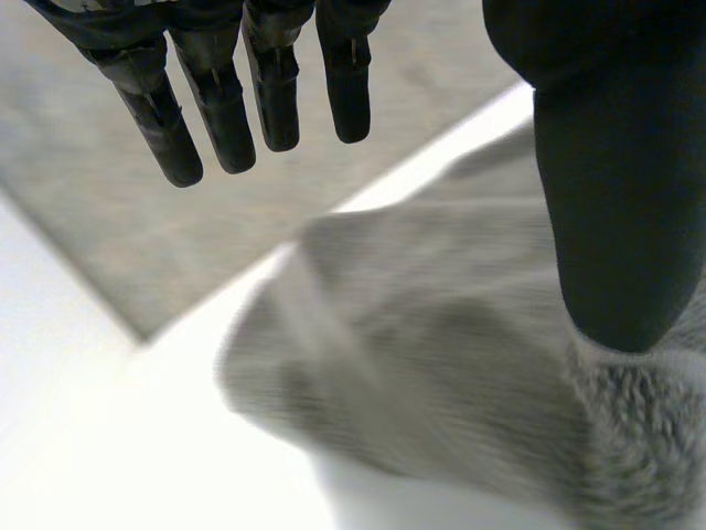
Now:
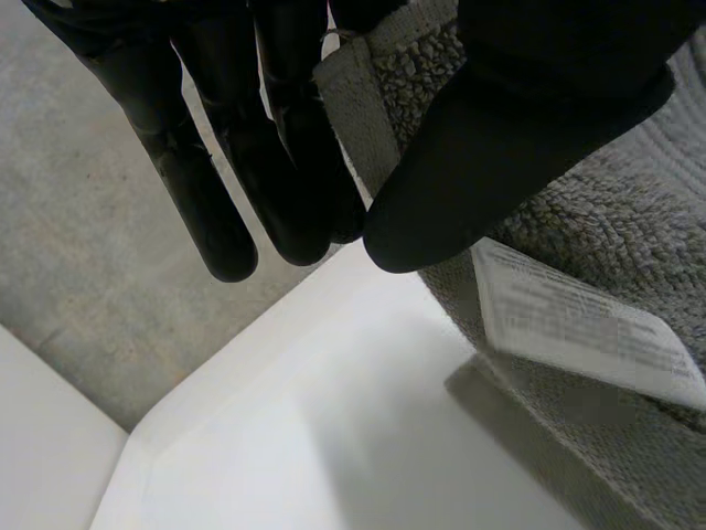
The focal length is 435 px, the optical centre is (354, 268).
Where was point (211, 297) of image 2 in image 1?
[213, 250]
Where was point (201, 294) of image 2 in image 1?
[206, 247]
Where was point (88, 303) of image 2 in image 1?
[122, 246]
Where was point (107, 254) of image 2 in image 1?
[138, 210]
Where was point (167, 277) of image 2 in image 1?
[181, 232]
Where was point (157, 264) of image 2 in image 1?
[174, 221]
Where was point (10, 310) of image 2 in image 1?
[66, 246]
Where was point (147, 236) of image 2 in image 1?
[168, 199]
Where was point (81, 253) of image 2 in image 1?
[118, 208]
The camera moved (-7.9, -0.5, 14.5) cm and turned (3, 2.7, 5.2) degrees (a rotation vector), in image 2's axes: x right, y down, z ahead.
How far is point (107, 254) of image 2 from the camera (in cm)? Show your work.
Match in image 1: (138, 210)
Lens distortion: small
With the camera's turn undone = (138, 210) rotated by (-3, -2.7, -5.2) degrees = (109, 253)
Parallax in x = 109 - 107 = 2 px, too small to triangulate
Estimated depth ≈ 48.2 cm
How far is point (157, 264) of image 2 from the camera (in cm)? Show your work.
Match in image 1: (174, 221)
Lens distortion: small
With the camera's turn undone = (174, 221) rotated by (-3, -2.7, -5.2) degrees = (148, 261)
Parallax in x = 148 - 157 = -9 px, too small to triangulate
Estimated depth ≈ 49.8 cm
